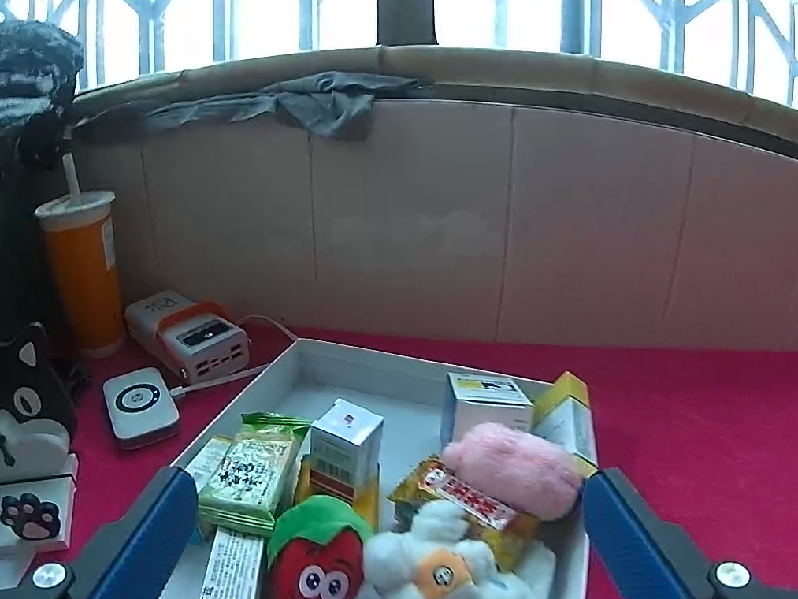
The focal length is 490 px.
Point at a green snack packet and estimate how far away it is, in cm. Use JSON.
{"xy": [250, 472], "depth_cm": 25.8}
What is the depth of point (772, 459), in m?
0.321
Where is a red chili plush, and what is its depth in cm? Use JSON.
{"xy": [317, 598], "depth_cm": 19.6}
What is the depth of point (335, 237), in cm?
48.4
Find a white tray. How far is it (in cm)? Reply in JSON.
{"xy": [352, 358], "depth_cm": 42.1}
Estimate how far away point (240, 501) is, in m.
0.238
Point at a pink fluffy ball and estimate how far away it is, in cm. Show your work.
Position in the image: (514, 468)
Edges: (498, 499), (529, 433)
Apparent size = sqrt((529 - 498)**2 + (499 - 433)**2) = 73 px
Actual size ~ 3.8 cm
Distance from the camera = focal length * actual size / apparent size = 490 * 3.8 / 73 = 25.5 cm
